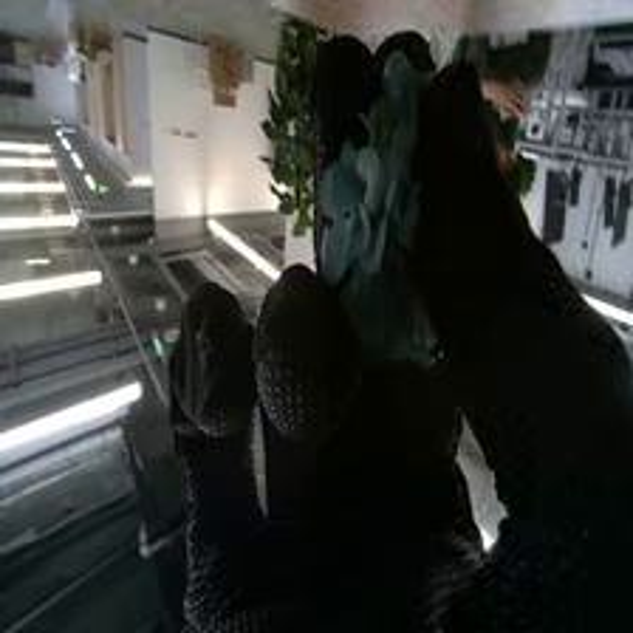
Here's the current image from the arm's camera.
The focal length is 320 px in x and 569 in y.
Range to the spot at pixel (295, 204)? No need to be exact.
Roughly 115 in from the viewpoint.
